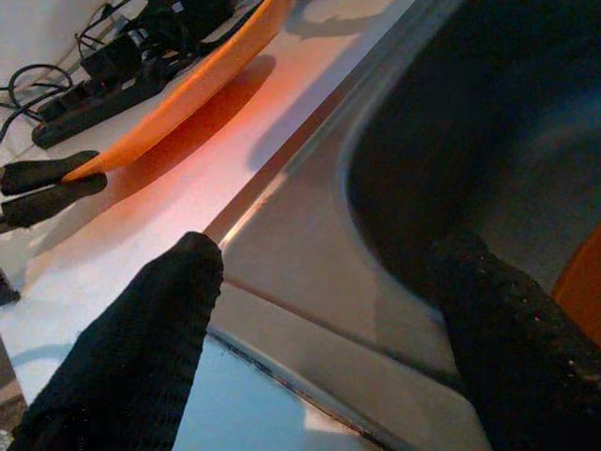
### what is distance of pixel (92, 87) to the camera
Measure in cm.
roughly 50.1 cm

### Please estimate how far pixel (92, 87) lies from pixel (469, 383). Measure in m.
roughly 0.569 m

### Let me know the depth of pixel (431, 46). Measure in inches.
roughly 9.9 in

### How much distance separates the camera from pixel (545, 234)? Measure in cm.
roughly 29.5 cm

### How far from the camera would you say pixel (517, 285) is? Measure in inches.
roughly 2.7 in

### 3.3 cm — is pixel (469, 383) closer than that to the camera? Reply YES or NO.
NO

